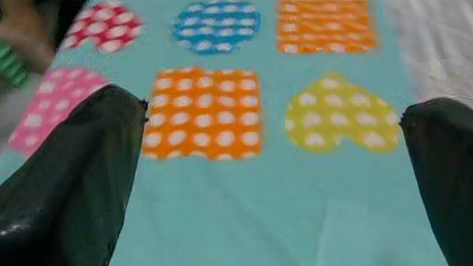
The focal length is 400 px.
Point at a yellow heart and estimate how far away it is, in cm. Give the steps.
Position in the image: (334, 109)
Endpoints: (287, 112), (394, 112)
Apparent size = 394 − 287 = 107 px
Real size ≈ 12.3 cm
Depth = focal length × real size ÷ apparent size = 400 × 12.3 ÷ 107 = 46.0 cm
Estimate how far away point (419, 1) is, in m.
0.617
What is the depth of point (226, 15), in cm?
60.4
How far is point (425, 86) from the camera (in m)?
0.488
